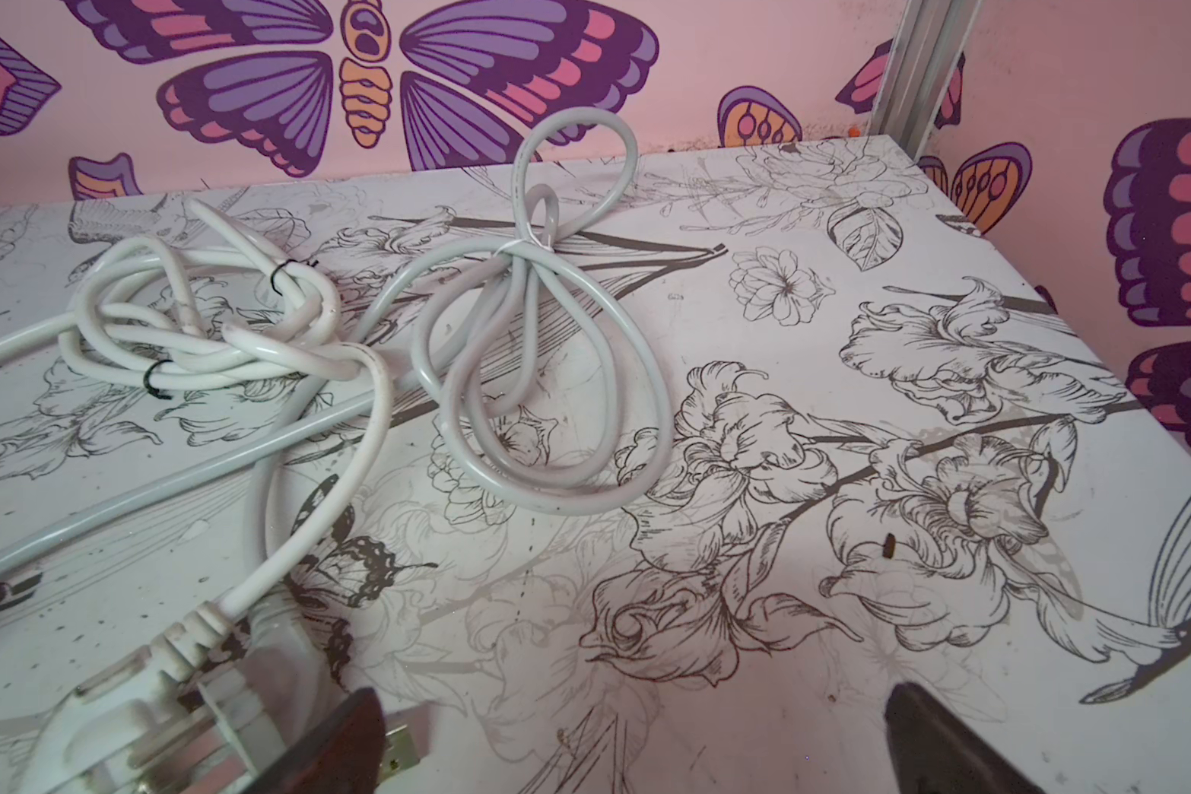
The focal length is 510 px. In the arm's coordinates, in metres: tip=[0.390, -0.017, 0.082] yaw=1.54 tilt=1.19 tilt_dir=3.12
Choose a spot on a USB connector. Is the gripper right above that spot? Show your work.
USB connector: at (403, 747)
Spot straight below the gripper: (640, 788)
Offset right in the image ≈ -0.070 m
Offset up in the image ≈ 0.007 m
Image right, in the arm's axes = (cos(yaw), sin(yaw)) = (cos(1.54), sin(1.54)) = (0.031, 1.000)
Image up, in the arm's axes = (-sin(yaw), cos(yaw)) = (-1.000, 0.031)
Move = offset right · image right + offset up · image up = -0.070 · (0.031, 1.000) + 0.007 · (-1.000, 0.031) = (-0.009, -0.070) m
New position = tip + move = (0.390, -0.017) + (-0.009, -0.070) = (0.381, -0.087) m
Length of the move = √((-0.009)² + (-0.070)²) = 0.071 m
Lined up (within 0.02 m)? 0.071 ≥ 0.02, so no
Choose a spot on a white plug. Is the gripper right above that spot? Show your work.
White plug: at (122, 760)
Spot straight below the gripper: (640, 788)
Offset right in the image ≈ -0.131 m
Offset up in the image ≈ -0.001 m
Image right, in the arm's axes = (cos(yaw), sin(yaw)) = (cos(1.54), sin(1.54)) = (0.031, 1.000)
Image up, in the arm's axes = (-sin(yaw), cos(yaw)) = (-1.000, 0.031)
Move = offset right · image right + offset up · image up = -0.131 · (0.031, 1.000) + (-0.001) · (-1.000, 0.031) = (-0.003, -0.131) m
New position = tip + move = (0.390, -0.017) + (-0.003, -0.131) = (0.387, -0.148) m
Length of the move = √((-0.003)² + (-0.131)²) = 0.131 m
Lined up (within 0.02 m)? 0.131 ≥ 0.02, so no
